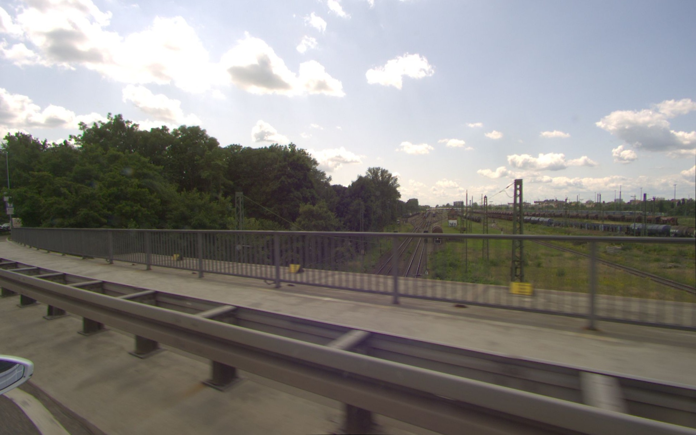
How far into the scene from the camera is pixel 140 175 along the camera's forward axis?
151 ft

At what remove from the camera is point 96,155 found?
40075mm

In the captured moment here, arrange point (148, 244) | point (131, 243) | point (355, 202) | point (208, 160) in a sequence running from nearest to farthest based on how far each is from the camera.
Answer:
point (148, 244)
point (131, 243)
point (208, 160)
point (355, 202)

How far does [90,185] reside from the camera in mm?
37086

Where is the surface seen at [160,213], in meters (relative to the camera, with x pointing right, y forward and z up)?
(-24.81, 47.02, 1.36)

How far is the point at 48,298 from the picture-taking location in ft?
14.5

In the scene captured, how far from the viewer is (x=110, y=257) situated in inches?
414

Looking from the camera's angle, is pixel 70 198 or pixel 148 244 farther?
pixel 70 198

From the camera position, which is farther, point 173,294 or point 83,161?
point 83,161

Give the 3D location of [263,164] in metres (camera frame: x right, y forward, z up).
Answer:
(-16.64, 69.88, 11.19)

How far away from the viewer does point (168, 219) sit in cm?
4319

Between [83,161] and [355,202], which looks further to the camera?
[355,202]

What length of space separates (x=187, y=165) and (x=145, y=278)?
178ft

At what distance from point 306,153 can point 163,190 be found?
38.5 meters

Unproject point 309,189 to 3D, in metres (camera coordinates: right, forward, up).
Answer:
(-7.41, 66.92, 6.20)

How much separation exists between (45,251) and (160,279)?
11191 millimetres

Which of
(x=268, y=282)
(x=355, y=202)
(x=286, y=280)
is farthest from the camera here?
(x=355, y=202)

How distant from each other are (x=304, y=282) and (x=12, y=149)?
172ft

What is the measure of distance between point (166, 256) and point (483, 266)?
2026 inches

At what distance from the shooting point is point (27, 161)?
1605 inches

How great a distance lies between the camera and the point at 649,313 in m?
31.9

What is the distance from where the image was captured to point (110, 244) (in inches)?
413

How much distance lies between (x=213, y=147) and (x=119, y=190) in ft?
87.6
